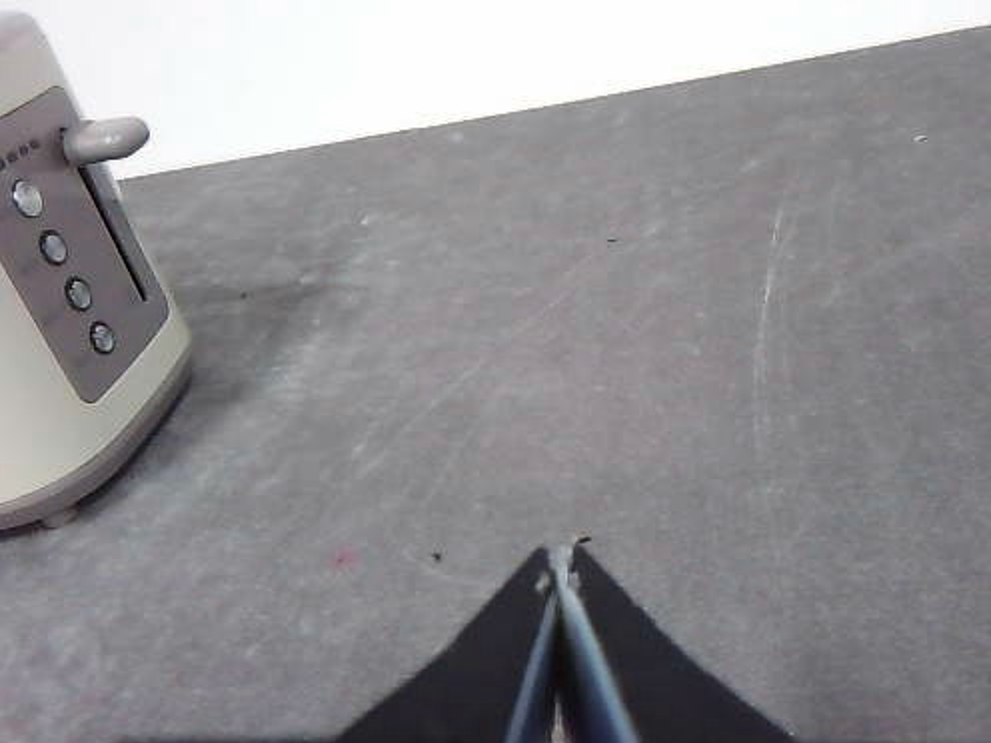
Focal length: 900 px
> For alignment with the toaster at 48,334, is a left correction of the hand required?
Yes
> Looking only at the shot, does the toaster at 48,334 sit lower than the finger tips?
No
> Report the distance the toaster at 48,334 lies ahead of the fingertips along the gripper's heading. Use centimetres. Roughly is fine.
23 centimetres
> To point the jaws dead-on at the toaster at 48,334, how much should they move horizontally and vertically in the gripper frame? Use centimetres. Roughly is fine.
20 centimetres left; 3 centimetres down
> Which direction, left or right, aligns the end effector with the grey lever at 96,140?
Left
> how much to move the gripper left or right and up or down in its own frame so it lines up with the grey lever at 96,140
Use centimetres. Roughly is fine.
18 centimetres left; 4 centimetres up
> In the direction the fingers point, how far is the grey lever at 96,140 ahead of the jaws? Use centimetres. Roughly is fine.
27 centimetres
